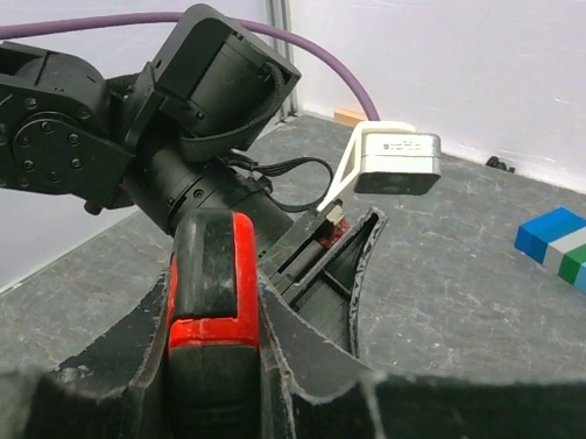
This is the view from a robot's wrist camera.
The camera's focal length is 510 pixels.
The photo places point x=541, y=239 at a depth of 0.593 m.
From the lens, point x=475, y=189 is about 0.729 m away.
The camera is separated from point x=0, y=162 by 0.231 m.
Looking through the camera, point x=140, y=266 is about 0.652 m away.
Point x=355, y=310 sits 0.237 m from the camera.
